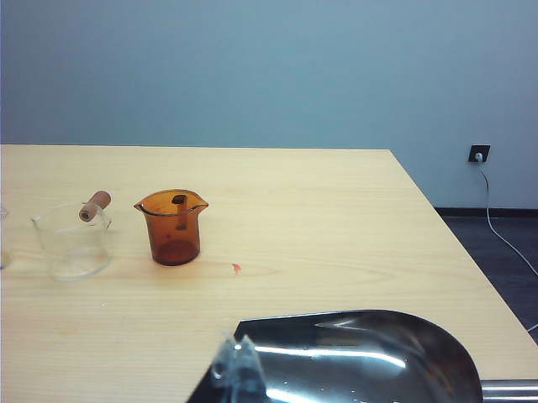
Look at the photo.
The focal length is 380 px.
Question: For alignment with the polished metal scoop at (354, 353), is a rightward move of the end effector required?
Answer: yes

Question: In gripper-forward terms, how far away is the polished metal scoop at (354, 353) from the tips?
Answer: 11.2 cm

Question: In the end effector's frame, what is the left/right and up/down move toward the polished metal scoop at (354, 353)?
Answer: right 6.3 cm; down 15.0 cm

